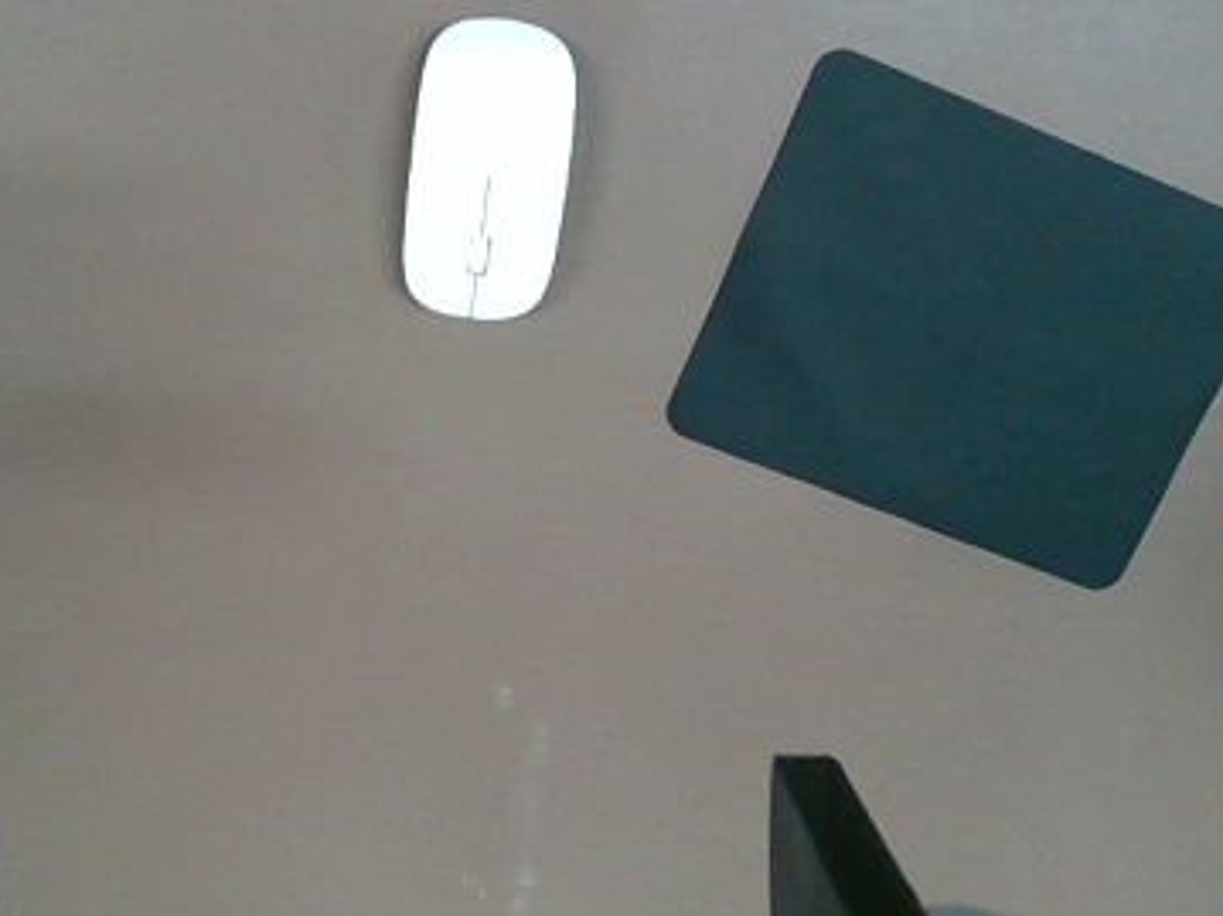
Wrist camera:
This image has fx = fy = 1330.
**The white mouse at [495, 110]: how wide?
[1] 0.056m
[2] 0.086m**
1

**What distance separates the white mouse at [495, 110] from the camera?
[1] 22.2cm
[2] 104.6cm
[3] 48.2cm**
3

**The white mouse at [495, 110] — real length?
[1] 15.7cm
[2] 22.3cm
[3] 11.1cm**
3

